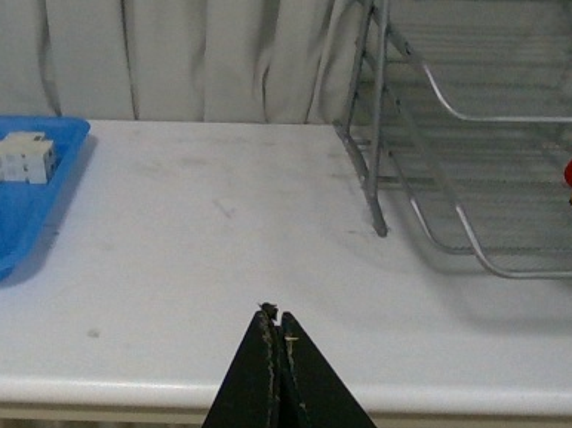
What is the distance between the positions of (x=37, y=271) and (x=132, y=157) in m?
0.234

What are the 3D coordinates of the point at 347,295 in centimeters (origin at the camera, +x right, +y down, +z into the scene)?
(5.2, 7.0, 53.0)

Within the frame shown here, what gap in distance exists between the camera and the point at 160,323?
478mm

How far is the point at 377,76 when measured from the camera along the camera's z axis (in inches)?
24.25

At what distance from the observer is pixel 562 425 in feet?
1.544

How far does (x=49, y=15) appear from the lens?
0.695m

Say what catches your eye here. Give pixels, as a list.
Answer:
- rack [510, 179]

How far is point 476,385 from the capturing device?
457 millimetres

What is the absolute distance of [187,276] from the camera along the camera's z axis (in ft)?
1.745

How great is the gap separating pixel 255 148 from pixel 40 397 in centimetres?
42.8

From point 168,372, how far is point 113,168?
1.077 ft

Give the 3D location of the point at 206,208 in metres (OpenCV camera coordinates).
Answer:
(-0.086, -0.007, 0.631)

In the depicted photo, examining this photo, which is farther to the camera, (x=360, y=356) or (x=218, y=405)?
(x=360, y=356)

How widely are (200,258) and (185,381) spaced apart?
148 mm

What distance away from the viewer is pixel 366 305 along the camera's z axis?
0.521m

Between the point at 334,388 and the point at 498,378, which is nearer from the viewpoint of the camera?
the point at 334,388

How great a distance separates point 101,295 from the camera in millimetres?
500

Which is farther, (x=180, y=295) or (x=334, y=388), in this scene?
(x=180, y=295)
